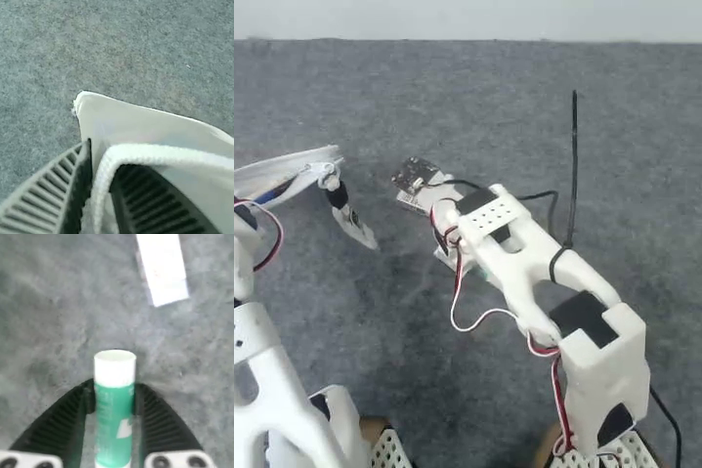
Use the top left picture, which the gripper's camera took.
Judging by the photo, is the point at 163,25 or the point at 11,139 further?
the point at 163,25

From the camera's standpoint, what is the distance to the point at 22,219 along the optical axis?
0.299 feet

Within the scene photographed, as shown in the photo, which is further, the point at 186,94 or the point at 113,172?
the point at 186,94

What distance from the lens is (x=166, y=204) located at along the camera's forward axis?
9.7cm

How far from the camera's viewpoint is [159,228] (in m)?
0.090

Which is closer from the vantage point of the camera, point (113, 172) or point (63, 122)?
point (113, 172)

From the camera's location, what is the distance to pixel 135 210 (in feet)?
0.323

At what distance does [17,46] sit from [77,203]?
234 mm

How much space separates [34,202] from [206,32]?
330 millimetres

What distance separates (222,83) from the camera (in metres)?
0.350

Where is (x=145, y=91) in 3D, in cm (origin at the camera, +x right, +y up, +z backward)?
(2.8, 2.5, -32.2)

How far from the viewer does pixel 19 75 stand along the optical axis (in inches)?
11.65

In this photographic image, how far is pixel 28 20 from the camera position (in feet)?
1.057

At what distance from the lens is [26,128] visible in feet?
0.910

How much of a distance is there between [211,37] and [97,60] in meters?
0.144

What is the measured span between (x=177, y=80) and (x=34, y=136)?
155mm

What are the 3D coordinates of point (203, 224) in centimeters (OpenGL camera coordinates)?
(2.3, -2.9, -8.8)

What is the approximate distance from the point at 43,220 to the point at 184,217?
1.55 inches

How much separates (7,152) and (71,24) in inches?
5.77

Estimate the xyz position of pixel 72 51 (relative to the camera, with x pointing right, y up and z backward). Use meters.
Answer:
(-0.043, 0.064, -0.320)

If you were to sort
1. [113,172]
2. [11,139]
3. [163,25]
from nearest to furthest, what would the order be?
1. [113,172]
2. [11,139]
3. [163,25]

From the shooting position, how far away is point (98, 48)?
0.330m

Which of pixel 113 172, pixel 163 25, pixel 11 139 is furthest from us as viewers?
pixel 163 25
